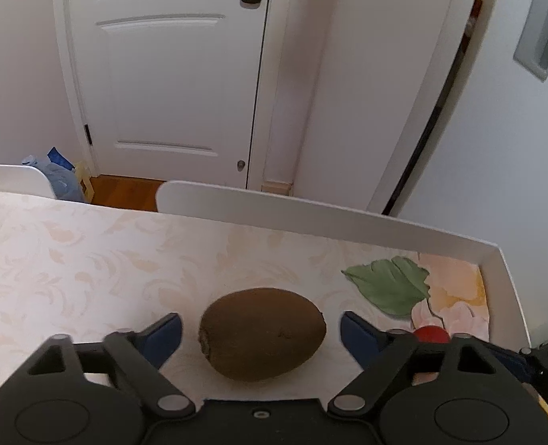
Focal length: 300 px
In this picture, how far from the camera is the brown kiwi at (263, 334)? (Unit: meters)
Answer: Roughly 0.133 m from the viewpoint.
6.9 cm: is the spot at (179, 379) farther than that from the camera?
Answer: Yep
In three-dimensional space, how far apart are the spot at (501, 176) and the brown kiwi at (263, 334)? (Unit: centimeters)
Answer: It's about 28.1 cm.
